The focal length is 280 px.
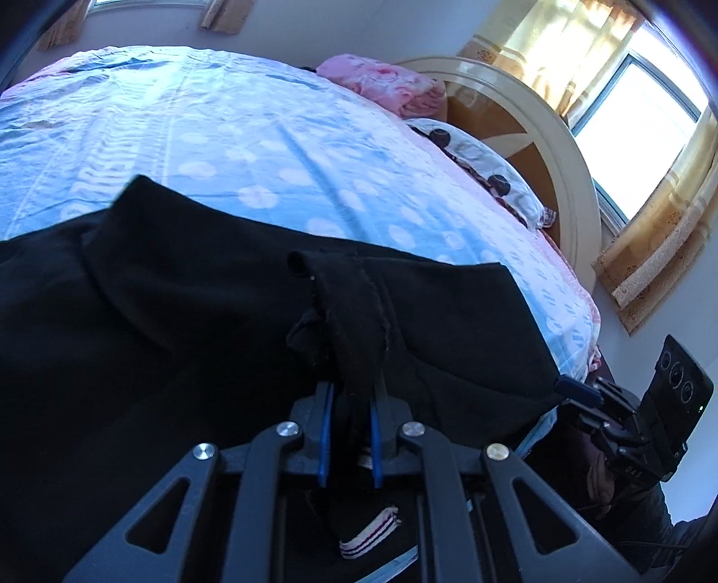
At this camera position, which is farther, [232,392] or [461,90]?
[461,90]

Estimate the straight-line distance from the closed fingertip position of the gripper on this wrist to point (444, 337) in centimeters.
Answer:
7.6

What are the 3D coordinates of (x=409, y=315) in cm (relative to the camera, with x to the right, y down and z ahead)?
(3.7, 0.6, 16.8)

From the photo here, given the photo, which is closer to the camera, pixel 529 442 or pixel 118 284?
pixel 118 284

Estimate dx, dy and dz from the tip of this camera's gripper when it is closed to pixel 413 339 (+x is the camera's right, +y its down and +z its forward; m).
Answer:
(0.038, -0.015, 0.031)

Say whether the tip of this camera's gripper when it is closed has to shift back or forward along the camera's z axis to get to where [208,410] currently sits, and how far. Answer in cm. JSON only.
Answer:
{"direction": "back", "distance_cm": 3.7}

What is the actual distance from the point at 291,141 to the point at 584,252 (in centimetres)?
108.0

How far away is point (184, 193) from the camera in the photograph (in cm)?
15.1

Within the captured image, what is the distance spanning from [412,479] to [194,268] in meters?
0.123

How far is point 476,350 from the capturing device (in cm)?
17.8

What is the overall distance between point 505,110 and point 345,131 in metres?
1.038

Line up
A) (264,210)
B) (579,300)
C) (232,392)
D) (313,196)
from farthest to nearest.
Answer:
1. (579,300)
2. (313,196)
3. (264,210)
4. (232,392)

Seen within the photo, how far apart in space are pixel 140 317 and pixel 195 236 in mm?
50

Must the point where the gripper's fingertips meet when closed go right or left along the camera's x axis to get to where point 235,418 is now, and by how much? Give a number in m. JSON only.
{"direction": "left", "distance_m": 0.047}

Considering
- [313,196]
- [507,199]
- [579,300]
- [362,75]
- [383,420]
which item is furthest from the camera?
[362,75]

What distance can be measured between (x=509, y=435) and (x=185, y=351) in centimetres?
20.6

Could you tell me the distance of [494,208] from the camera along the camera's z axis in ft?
1.925

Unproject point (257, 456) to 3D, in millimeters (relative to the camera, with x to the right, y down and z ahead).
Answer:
(-25, 40, 63)

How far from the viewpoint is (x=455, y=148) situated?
0.770 meters

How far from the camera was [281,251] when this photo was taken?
14.9 centimetres

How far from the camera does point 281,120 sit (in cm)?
30.3

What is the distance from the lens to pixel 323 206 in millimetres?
214

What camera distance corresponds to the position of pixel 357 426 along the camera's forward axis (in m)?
0.094

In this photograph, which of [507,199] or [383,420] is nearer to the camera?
[383,420]

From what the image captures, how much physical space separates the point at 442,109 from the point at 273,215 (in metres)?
1.418

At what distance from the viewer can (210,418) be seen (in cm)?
9.3

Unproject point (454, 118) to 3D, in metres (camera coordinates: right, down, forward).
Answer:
(0.522, -0.948, 1.069)
